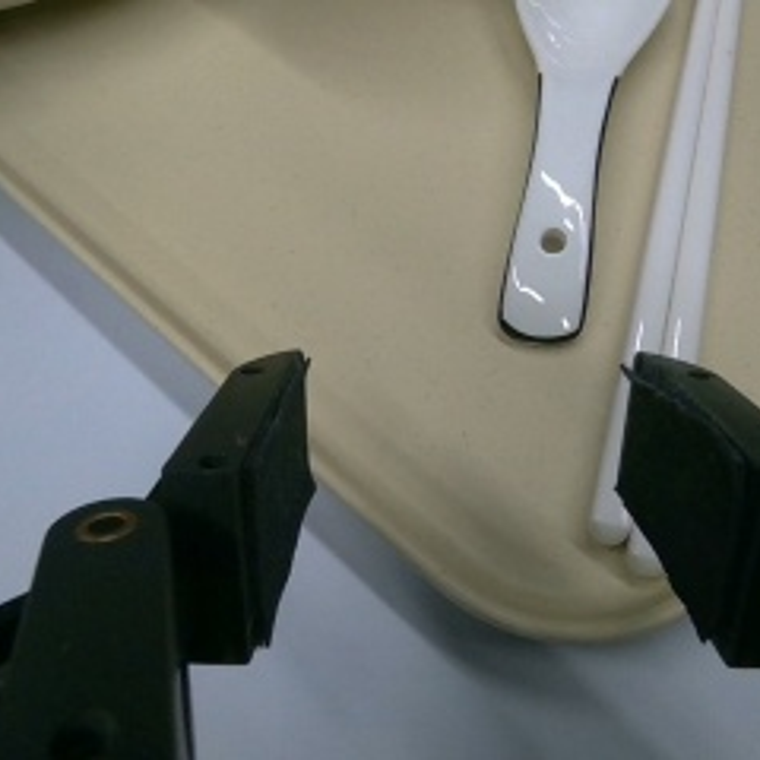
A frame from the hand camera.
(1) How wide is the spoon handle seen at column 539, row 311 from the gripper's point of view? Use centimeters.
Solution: 1.9 cm
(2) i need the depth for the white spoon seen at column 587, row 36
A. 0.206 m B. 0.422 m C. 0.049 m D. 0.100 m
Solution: A.
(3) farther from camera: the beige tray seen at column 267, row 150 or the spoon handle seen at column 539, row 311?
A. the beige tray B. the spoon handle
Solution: A.
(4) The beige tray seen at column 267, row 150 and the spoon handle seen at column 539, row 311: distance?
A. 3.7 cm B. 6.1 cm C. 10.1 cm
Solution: C.
